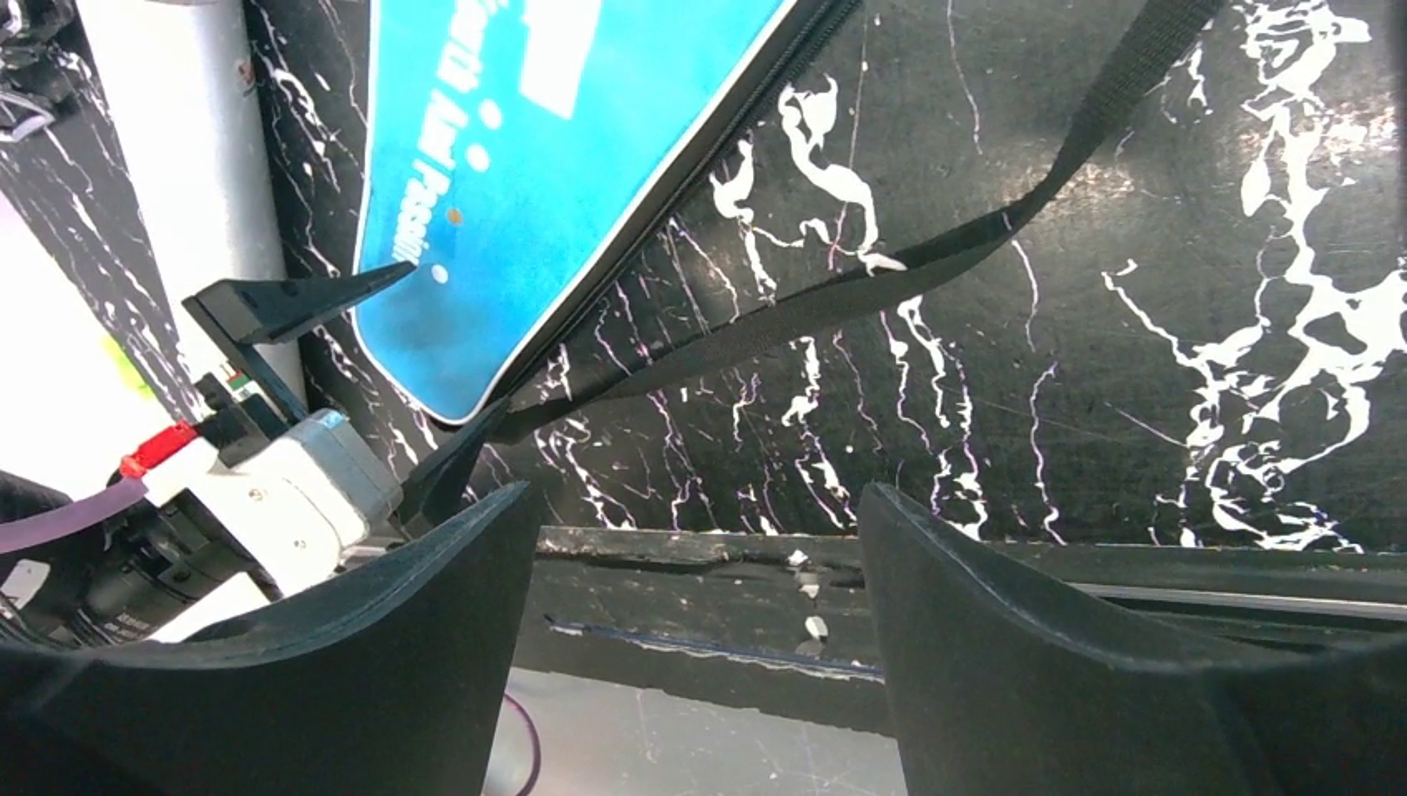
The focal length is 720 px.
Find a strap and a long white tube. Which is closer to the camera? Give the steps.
Strap: at (847, 297), depth ≈ 29.3 cm
Long white tube: at (168, 45), depth ≈ 32.7 cm
Depths: 29.3 < 32.7
Closer: strap
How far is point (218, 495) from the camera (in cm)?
22.3
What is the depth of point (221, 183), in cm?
37.8
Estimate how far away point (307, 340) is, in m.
0.499
